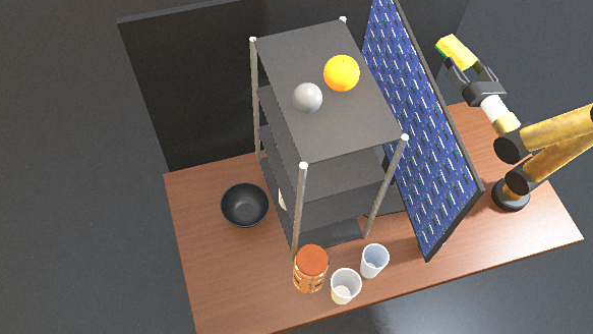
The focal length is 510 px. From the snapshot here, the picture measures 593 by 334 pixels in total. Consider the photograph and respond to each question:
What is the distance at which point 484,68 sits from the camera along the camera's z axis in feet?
4.410

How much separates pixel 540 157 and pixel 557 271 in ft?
4.451

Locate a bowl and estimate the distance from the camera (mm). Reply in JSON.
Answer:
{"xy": [244, 205], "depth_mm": 1404}

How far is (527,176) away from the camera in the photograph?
1.307 meters

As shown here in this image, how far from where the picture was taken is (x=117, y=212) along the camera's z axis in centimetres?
239.9

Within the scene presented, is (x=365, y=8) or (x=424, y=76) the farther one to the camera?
(x=365, y=8)

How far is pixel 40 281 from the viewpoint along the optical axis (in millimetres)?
2213

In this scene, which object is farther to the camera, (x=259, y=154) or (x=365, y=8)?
(x=365, y=8)

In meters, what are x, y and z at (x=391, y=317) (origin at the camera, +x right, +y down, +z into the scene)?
(0.414, 0.658, 2.205)

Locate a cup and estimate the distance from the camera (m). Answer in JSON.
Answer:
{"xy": [345, 285], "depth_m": 1.295}

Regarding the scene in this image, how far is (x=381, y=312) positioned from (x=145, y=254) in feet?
3.604

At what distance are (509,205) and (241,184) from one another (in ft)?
2.429

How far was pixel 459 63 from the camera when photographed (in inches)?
52.31

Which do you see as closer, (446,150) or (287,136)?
(446,150)

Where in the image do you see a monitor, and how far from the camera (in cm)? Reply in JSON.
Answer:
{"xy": [423, 115], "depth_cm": 108.2}

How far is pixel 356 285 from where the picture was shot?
1238 millimetres

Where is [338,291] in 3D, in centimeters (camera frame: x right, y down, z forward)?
(10.7, 32.0, 129.1)

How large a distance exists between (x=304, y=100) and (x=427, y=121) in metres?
0.295

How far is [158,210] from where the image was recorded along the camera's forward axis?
7.920 feet

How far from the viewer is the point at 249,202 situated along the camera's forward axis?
1.408 m
